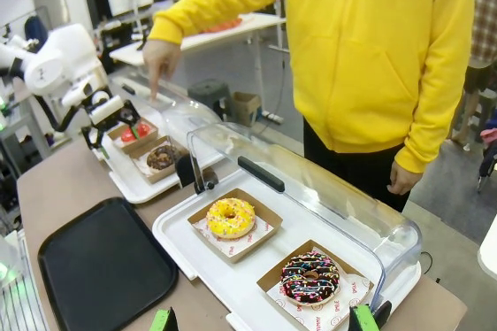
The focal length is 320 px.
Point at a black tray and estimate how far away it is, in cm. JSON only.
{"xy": [104, 266], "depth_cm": 57.3}
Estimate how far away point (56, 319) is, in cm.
47.4
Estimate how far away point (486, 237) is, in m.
0.580
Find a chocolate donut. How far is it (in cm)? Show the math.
Position in the image: (309, 277)
Opposite edges: (281, 277), (339, 277)
Apparent size = 339 - 281 = 58 px
Actual size ~ 9.1 cm
Depth = focal length * actual size / apparent size = 320 * 9.1 / 58 = 50.2 cm
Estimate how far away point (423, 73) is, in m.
0.596
